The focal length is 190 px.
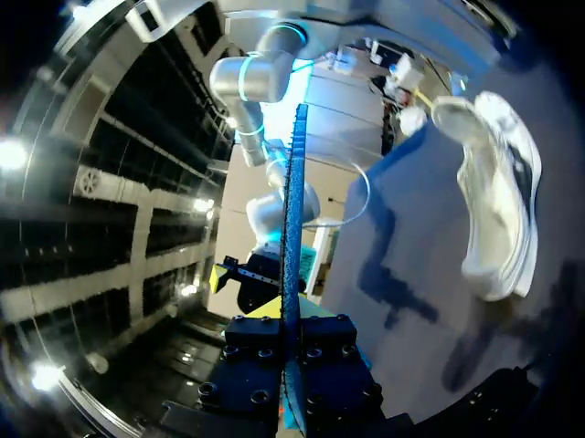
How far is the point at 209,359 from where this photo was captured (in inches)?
211.51

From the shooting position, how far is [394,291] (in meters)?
0.400

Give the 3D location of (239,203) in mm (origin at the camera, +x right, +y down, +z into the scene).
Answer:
(-634, -238, 2293)

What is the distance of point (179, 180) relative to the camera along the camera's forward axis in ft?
16.557

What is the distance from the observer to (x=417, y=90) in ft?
4.756

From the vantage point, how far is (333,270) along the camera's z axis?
96.2cm

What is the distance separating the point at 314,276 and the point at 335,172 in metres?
1.210

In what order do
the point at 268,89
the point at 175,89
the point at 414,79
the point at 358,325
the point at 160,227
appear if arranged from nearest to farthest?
1. the point at 268,89
2. the point at 358,325
3. the point at 414,79
4. the point at 175,89
5. the point at 160,227

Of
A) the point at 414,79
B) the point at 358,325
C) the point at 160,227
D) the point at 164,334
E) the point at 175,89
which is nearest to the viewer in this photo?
the point at 358,325

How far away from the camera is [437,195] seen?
0.322 metres

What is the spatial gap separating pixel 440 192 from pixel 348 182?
6.410ft

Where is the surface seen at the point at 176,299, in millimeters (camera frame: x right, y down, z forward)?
(-4119, 2760, 5709)

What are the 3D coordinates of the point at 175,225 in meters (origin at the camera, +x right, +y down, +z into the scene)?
(-3.623, 0.075, 5.328)

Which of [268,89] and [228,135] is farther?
[228,135]

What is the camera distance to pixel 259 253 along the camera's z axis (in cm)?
33.8

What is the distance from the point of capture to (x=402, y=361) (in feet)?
0.864

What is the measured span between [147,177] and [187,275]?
397.3 cm

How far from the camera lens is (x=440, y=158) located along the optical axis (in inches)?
12.54

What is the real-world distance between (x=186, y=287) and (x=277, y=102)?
24.656ft

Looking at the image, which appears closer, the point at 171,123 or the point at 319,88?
the point at 319,88

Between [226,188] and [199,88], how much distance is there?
4648mm

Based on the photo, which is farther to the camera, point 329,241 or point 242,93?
point 329,241

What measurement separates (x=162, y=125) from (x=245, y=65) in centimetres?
516.0
